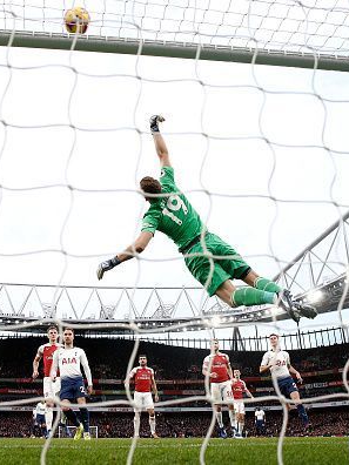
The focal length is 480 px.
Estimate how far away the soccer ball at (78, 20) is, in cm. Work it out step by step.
Endpoints: (77, 6), (78, 34)
Physical span ≈ 26.0 cm
Apparent span = sqrt((78 - 77)^2 + (34 - 6)^2) = 28 px
Depth = focal length * physical span / apparent span = 480 * 26.0 / 28 = 445.7 cm
